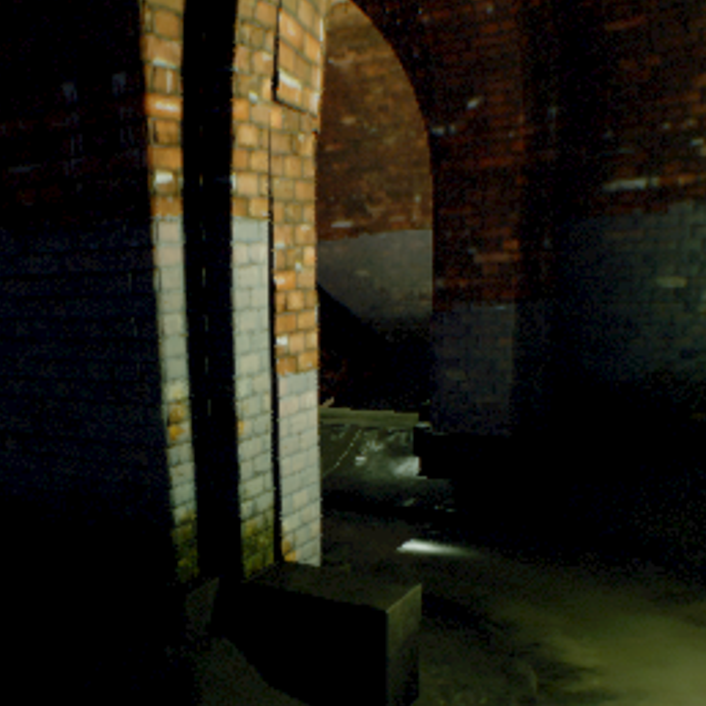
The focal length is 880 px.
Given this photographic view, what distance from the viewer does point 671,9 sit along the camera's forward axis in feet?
23.4

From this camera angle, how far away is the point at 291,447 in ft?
13.5

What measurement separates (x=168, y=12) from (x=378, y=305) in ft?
35.4

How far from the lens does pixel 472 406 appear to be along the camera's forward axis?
7673 millimetres

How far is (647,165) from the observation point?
24.6ft

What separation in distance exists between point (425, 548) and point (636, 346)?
8.35 ft

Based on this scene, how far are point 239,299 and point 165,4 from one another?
111 cm

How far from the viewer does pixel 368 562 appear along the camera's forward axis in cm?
615

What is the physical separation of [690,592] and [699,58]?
3.82m

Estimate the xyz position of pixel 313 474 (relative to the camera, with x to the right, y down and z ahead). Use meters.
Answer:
(-0.21, 0.62, 4.30)

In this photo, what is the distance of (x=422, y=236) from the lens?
13847mm

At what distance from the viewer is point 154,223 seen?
141 inches

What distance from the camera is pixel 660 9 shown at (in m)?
7.16

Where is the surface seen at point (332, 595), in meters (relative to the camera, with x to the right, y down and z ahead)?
(-0.10, 1.05, 3.67)

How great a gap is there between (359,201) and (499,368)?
716cm

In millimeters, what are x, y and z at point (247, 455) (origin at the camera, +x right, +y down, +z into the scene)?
(-485, 475, 3860)

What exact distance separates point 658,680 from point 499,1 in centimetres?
471

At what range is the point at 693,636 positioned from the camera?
496 cm
